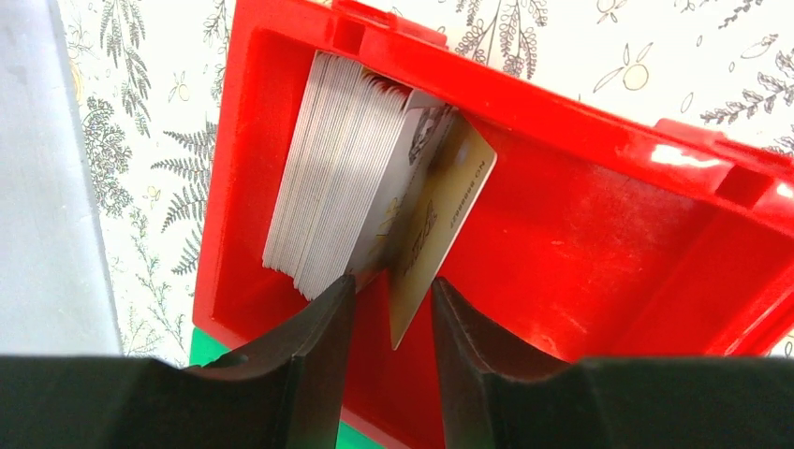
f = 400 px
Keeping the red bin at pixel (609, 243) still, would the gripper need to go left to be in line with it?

No

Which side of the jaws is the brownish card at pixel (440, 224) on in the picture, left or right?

right

